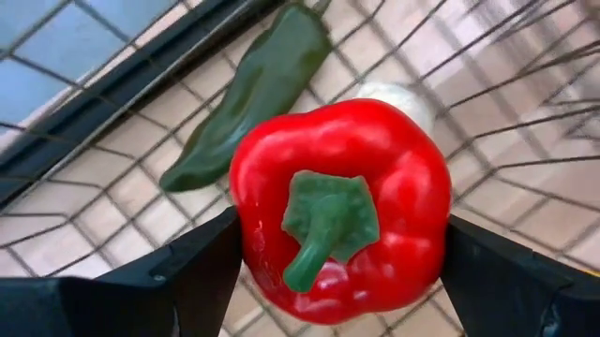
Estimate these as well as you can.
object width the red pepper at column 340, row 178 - 6.4 cm.
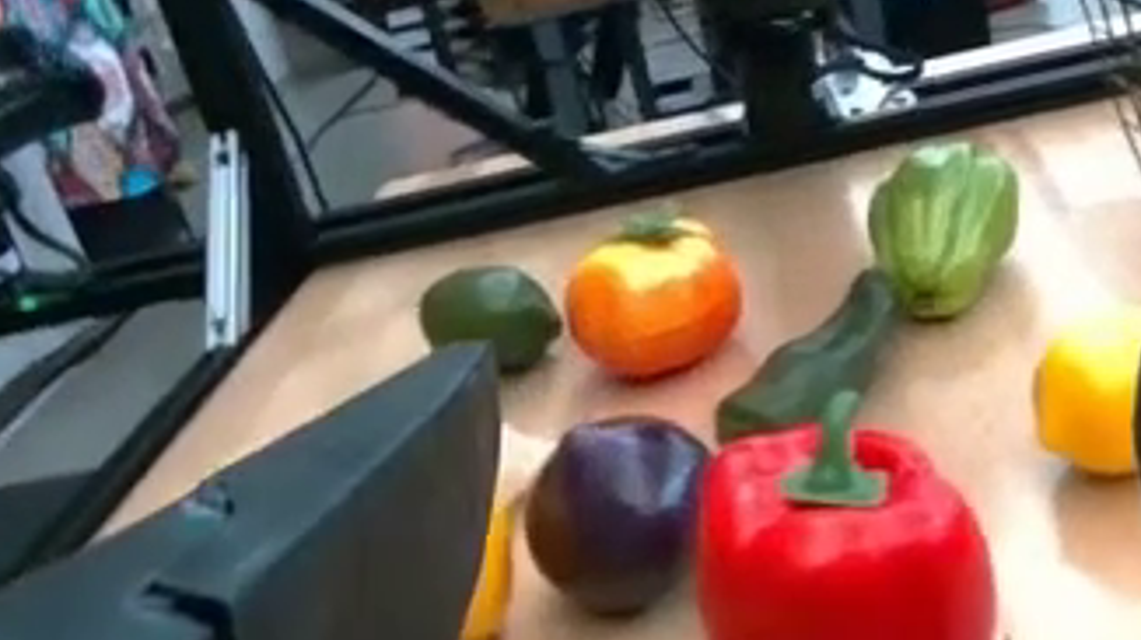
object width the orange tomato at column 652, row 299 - 7.8 cm.
